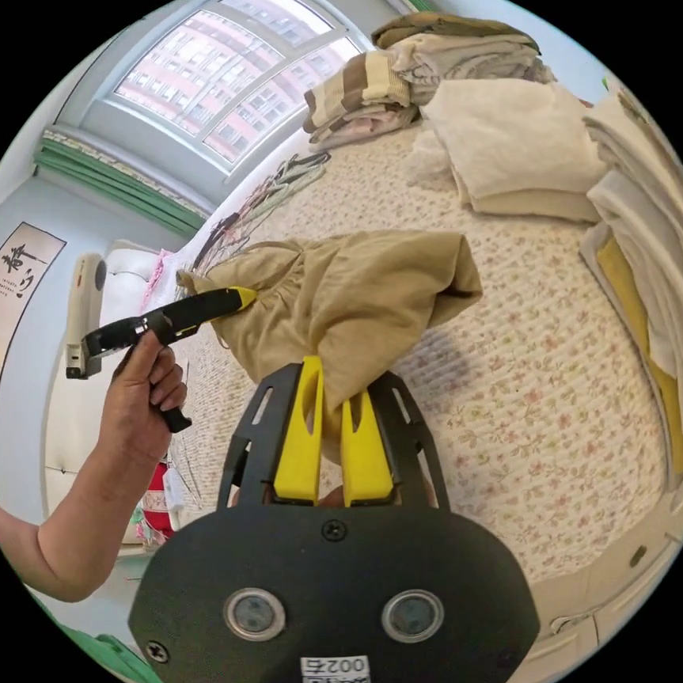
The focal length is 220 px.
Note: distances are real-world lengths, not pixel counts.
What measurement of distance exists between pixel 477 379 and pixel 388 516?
21.4cm

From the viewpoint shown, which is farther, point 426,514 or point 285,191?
point 285,191

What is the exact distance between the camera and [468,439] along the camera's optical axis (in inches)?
7.72

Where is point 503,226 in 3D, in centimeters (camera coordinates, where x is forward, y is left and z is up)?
(23.4, -22.1, 16.0)

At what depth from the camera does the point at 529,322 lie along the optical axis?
190mm

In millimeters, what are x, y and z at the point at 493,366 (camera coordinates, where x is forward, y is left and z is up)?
(204, -162, -23)

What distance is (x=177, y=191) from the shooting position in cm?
140.0

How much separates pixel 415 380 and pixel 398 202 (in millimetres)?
324

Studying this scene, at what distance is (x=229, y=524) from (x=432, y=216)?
0.40 meters

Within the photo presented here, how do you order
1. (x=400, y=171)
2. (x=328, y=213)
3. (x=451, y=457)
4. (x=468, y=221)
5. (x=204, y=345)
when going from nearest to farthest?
(x=451, y=457), (x=468, y=221), (x=400, y=171), (x=328, y=213), (x=204, y=345)

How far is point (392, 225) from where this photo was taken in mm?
350

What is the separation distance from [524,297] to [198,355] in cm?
82.1

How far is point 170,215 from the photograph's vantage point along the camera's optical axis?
5.165 ft

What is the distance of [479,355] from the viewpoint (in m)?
0.22

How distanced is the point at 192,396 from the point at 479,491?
73.6 centimetres

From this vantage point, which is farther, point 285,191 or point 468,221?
point 285,191

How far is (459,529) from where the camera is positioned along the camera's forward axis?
3.9 centimetres

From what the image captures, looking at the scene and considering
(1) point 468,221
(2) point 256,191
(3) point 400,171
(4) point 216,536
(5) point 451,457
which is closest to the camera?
(4) point 216,536

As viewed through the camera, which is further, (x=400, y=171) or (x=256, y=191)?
(x=256, y=191)

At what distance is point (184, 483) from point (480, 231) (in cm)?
91.0

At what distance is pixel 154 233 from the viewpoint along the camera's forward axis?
1560mm

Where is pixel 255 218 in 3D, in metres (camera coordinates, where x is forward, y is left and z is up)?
(0.746, 0.325, 0.476)

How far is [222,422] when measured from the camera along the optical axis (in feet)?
1.42
